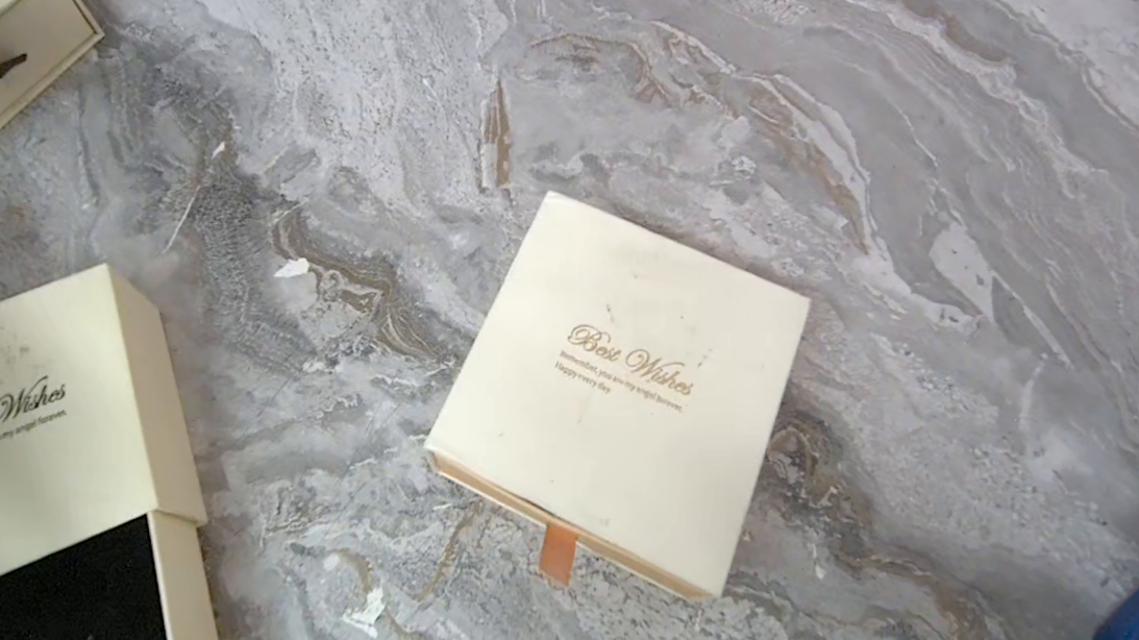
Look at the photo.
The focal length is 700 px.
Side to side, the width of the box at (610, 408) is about 9.2 centimeters.
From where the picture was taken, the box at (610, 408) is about 21.2 centimeters away.
